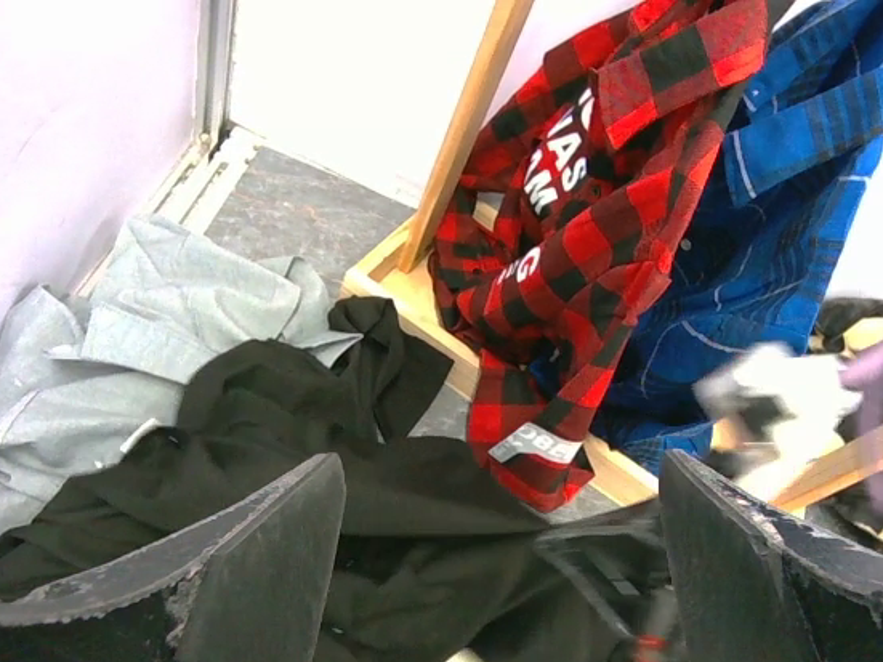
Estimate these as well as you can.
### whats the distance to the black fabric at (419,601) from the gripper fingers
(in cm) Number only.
27.4

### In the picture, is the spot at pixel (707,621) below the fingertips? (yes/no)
yes

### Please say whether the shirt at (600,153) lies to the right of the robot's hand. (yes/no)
yes

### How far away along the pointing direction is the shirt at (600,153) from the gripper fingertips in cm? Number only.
32.5

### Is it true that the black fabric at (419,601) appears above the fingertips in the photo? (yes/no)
no

